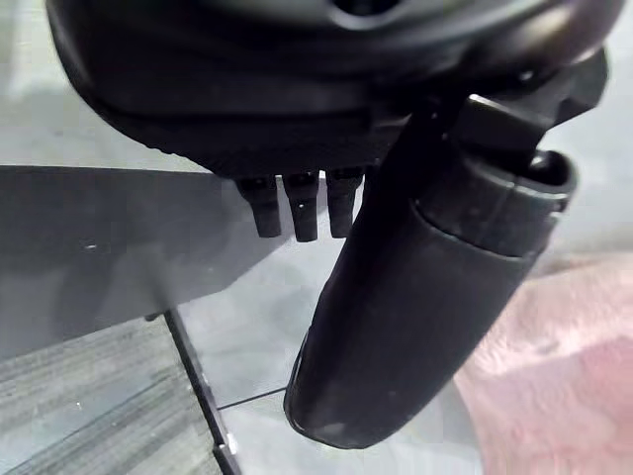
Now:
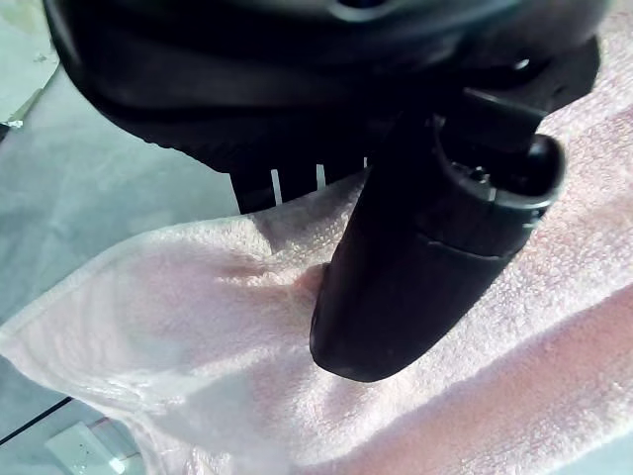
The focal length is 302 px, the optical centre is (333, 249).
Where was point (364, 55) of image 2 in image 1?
on the gripper
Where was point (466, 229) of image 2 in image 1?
on the gripper
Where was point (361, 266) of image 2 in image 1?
on the gripper
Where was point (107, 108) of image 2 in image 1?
on the gripper
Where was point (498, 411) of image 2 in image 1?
out of view
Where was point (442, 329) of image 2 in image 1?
on the gripper
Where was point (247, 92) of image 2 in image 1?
on the gripper
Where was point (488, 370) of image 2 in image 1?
out of view
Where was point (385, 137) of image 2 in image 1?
on the gripper
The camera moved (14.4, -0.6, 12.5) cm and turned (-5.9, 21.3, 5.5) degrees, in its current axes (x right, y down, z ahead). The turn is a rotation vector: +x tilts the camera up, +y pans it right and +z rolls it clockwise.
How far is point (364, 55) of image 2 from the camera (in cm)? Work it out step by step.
In image 1: it moves with the camera, so can't triangulate
Estimated depth ≈ 4.5 cm
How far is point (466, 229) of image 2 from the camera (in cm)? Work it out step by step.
In image 1: it moves with the camera, so can't triangulate
Estimated depth ≈ 5.6 cm
